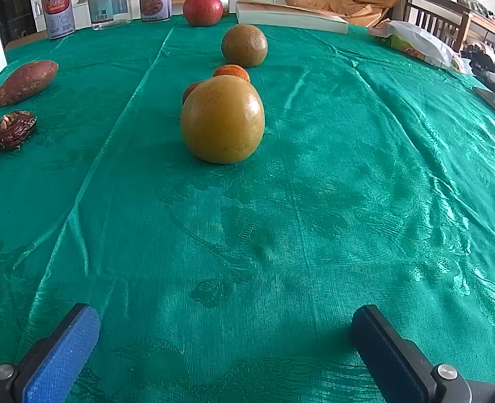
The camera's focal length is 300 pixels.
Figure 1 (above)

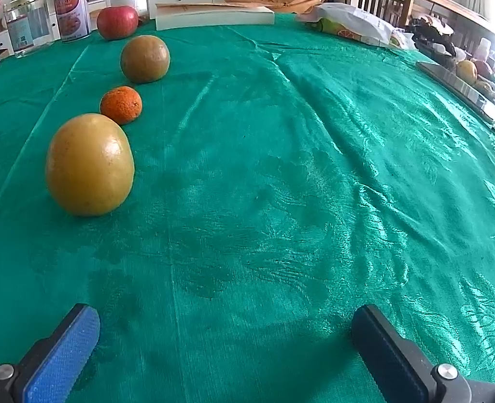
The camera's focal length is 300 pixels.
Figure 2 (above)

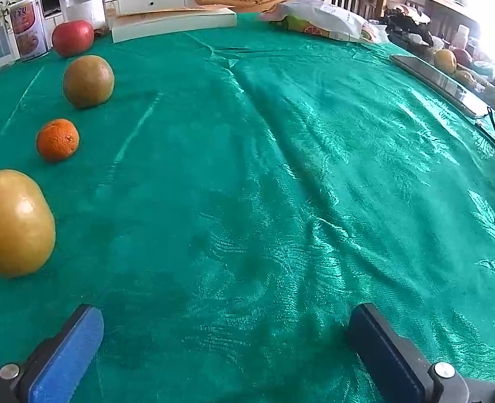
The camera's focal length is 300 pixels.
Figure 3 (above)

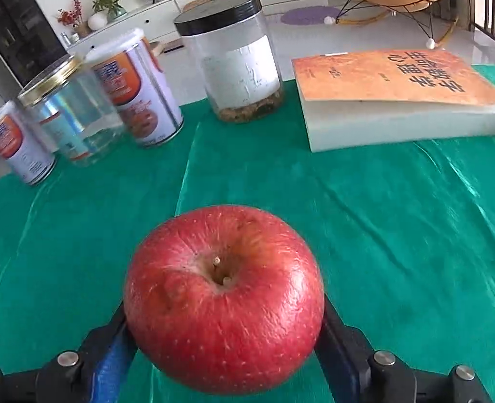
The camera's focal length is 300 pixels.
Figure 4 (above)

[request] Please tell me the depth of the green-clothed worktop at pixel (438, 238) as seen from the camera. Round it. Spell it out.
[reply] sixteen centimetres
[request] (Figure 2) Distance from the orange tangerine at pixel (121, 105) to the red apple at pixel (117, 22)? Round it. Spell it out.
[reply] twenty-nine centimetres
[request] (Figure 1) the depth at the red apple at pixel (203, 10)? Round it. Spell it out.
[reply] forty-two centimetres
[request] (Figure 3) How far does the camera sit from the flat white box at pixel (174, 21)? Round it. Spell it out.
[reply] forty-one centimetres
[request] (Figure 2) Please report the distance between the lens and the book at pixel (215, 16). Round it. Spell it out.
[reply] forty-four centimetres
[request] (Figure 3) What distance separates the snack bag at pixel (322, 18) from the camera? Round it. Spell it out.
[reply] forty centimetres
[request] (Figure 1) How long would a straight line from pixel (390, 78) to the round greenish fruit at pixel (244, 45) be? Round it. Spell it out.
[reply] nineteen centimetres
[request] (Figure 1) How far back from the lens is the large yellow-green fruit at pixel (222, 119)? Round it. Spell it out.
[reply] fifteen centimetres
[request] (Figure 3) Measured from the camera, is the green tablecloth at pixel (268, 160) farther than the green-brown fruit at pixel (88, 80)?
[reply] no
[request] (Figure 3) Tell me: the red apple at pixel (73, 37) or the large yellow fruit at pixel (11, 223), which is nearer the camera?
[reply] the large yellow fruit
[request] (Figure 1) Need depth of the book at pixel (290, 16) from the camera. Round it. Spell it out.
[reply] forty-six centimetres
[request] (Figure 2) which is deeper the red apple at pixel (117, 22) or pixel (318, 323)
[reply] the red apple at pixel (117, 22)
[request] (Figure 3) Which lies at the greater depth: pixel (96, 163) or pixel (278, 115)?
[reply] pixel (278, 115)
